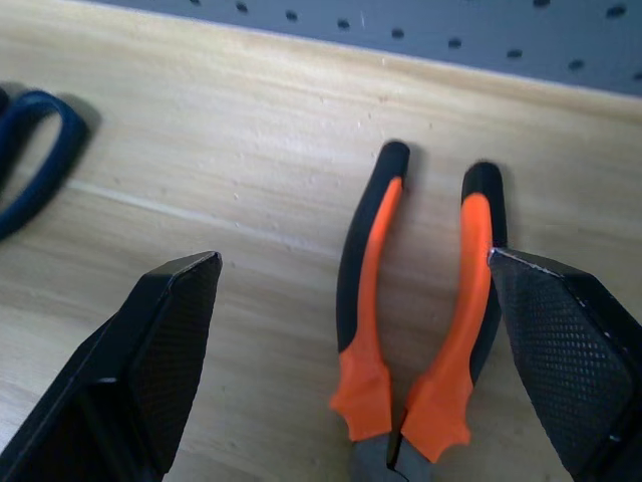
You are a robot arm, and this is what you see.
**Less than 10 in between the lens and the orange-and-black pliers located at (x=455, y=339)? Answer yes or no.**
yes

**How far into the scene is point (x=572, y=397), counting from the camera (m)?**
0.068 m from the camera.

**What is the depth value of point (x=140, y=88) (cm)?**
19.3 cm, roughly.

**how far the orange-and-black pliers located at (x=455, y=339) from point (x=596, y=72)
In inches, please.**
About 5.1 in apart.

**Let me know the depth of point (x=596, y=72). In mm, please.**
About 161 mm from the camera.

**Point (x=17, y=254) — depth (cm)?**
Maybe 16.9 cm.

